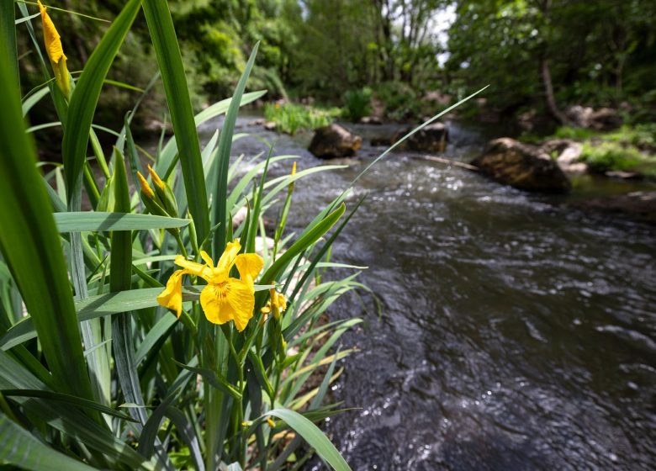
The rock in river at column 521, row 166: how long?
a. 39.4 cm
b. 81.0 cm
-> b.
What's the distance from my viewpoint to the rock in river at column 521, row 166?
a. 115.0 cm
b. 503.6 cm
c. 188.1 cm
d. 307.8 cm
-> d.
